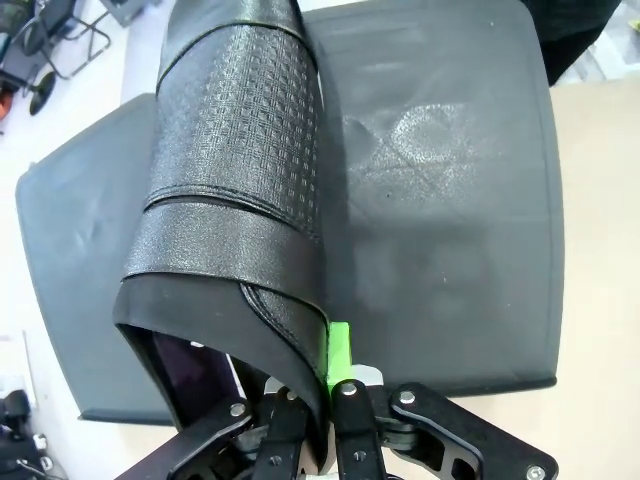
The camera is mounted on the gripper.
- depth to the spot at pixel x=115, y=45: 1.714 meters
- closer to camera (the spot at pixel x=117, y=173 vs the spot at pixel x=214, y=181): the spot at pixel x=214, y=181
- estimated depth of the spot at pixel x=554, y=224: 0.182 meters
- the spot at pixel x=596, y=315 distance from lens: 0.237 meters
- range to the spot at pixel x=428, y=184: 0.195 meters
